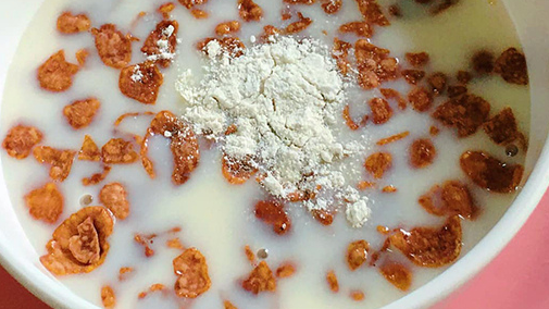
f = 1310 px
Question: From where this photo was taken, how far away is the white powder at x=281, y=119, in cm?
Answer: 25.1

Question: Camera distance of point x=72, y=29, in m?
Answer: 0.265

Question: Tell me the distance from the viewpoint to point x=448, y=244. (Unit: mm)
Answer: 242

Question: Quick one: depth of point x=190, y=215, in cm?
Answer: 24.7

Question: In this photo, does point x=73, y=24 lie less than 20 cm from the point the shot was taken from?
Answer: No

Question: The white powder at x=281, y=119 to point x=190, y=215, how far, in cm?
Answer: 2.5

